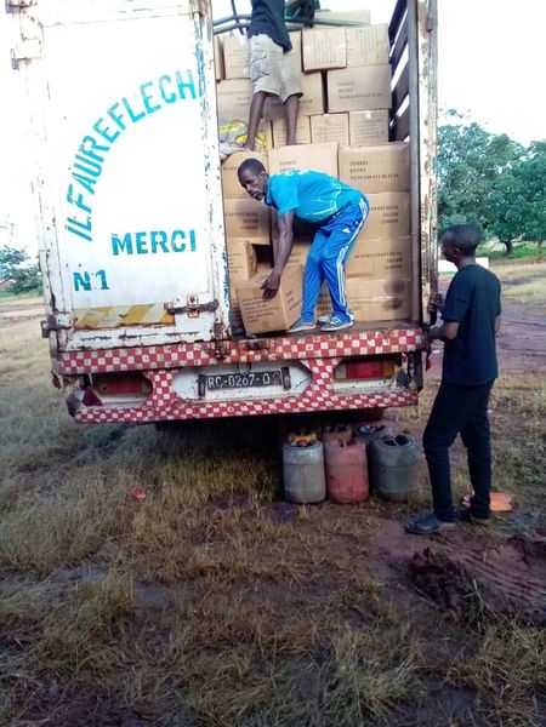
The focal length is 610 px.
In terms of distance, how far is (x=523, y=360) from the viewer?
26.3 ft

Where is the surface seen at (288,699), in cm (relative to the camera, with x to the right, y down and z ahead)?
(5, 118, 214)

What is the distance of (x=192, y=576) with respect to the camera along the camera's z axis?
3.04 metres

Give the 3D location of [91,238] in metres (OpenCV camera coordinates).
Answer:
(-1.01, -0.70, 3.42)

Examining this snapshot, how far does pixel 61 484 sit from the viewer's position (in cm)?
454

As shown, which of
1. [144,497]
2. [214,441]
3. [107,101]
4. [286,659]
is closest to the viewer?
[286,659]

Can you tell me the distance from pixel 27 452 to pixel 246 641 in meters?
3.42

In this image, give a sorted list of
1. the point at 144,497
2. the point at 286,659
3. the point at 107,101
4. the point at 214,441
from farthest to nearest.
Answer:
the point at 214,441
the point at 144,497
the point at 107,101
the point at 286,659

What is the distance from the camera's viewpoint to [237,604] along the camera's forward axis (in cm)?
268

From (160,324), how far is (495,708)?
241 centimetres

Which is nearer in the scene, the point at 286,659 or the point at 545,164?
the point at 286,659

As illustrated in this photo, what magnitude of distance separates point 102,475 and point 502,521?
9.01 feet

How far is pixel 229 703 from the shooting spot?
2.11 meters

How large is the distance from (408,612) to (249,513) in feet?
4.59

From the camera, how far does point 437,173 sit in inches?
133

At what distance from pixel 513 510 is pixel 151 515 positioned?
216cm

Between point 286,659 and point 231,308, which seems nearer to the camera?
point 286,659

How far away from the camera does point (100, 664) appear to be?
2.37 m

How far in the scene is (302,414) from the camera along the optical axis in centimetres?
432

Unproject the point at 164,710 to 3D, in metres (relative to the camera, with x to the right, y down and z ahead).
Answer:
(-0.38, 1.22, 2.15)

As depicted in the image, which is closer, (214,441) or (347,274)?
(347,274)

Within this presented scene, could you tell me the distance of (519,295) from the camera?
1562 cm

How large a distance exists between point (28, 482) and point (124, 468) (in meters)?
0.75
